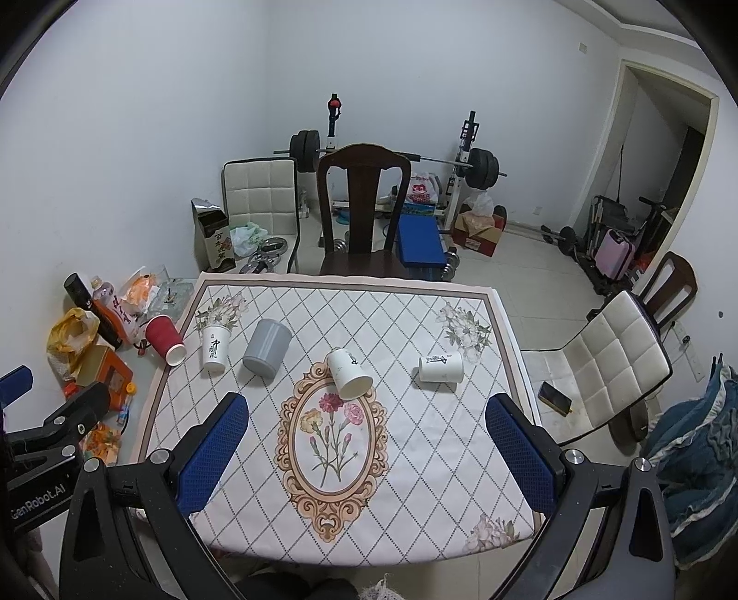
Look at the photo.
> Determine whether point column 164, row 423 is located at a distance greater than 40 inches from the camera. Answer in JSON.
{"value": false}
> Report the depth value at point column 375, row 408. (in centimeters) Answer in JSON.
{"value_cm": 55.7}
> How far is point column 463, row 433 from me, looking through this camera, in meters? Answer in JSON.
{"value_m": 0.527}
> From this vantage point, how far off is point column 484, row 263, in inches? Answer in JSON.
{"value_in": 83.6}
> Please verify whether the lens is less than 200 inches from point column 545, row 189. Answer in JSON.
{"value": true}
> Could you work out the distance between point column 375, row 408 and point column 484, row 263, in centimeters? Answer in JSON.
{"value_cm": 191.3}
